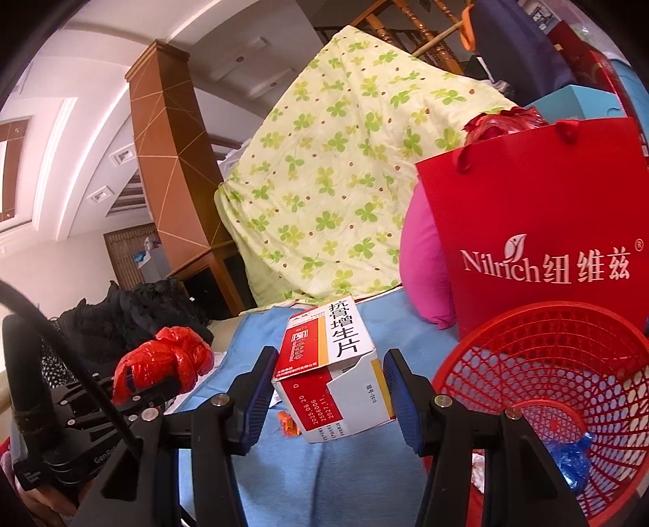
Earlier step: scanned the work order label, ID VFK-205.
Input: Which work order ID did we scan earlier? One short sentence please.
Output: The work order ID scanned was VFK-205.
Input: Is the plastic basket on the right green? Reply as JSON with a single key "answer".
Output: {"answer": "no"}
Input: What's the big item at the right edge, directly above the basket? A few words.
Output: a red Nilrin shopping bag
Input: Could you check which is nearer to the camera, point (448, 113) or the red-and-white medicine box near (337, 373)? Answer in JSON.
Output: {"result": "red-and-white medicine box near (337, 373)"}
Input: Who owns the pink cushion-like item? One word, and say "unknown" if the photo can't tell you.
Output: Unknown
